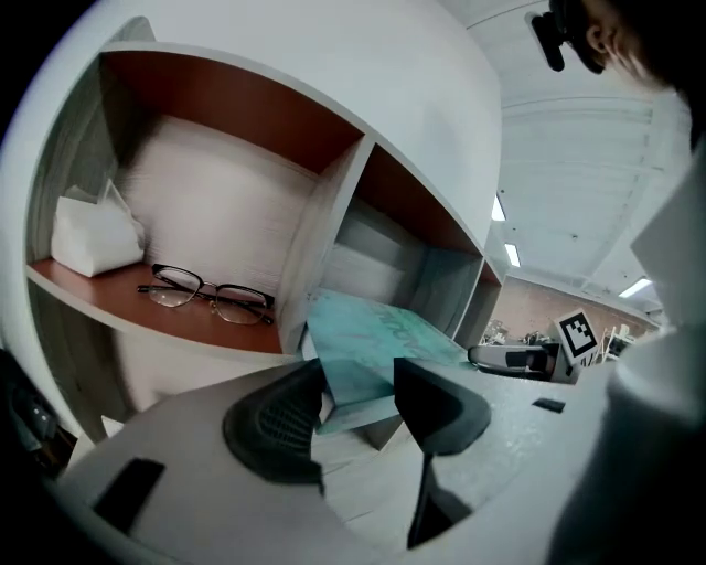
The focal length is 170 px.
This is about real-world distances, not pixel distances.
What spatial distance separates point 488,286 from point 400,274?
0.341 metres

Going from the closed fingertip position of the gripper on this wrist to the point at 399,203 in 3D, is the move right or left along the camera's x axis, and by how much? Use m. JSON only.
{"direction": "right", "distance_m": 0.058}

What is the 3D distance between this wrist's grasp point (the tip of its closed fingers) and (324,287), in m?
0.185

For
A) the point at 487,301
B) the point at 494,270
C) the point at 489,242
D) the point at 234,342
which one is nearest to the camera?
the point at 234,342

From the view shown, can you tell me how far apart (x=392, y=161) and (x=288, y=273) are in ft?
0.533

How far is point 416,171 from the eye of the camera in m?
0.150

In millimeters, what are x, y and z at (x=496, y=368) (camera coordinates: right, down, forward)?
(175, 109, 155)

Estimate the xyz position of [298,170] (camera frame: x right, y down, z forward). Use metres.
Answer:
(-0.082, -0.158, 0.206)

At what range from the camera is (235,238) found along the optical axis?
0.625 feet

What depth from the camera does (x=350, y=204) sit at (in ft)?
0.857

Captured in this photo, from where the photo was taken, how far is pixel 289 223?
0.728ft

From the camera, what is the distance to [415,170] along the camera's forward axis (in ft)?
0.489

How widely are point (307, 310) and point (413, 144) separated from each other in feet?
1.256

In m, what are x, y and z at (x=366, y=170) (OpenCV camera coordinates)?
(0.013, -0.128, 0.172)

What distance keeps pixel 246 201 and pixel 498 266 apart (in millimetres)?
6122

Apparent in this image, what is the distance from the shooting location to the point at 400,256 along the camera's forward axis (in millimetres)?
347

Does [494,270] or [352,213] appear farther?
[494,270]

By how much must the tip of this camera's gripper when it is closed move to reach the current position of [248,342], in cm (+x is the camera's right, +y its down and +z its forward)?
(-9.9, 0.0, 1.4)

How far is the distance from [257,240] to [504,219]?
107.87 inches

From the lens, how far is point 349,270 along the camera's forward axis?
294 millimetres

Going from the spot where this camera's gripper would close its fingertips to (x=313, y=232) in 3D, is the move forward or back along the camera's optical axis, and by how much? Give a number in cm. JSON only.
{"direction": "forward", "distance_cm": 3.3}

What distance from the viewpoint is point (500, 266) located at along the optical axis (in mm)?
4180

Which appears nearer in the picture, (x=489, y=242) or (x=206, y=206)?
(x=206, y=206)

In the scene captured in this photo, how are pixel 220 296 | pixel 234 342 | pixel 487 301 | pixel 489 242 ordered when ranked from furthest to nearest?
pixel 489 242 > pixel 487 301 > pixel 220 296 > pixel 234 342

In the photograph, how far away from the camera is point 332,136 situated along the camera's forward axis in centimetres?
12.8

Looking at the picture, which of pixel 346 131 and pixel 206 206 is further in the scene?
pixel 206 206

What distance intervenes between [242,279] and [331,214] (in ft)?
0.565
